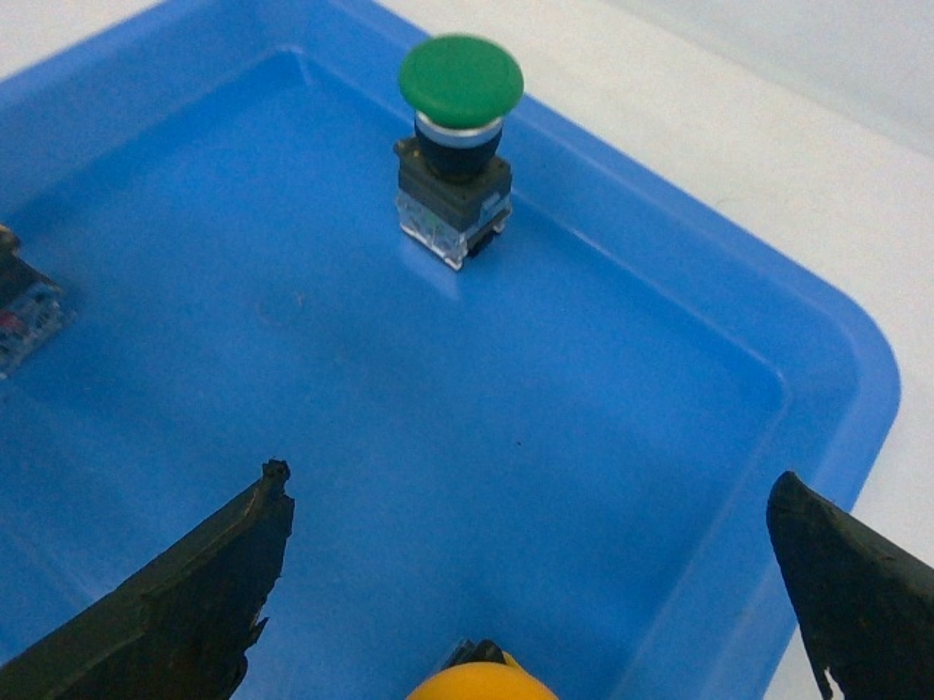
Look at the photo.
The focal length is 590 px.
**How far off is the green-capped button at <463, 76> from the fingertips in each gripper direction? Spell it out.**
Two centimetres left / six centimetres up / eleven centimetres forward

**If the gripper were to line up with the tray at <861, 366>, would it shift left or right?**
Right

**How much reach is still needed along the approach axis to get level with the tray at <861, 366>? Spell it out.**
Nine centimetres

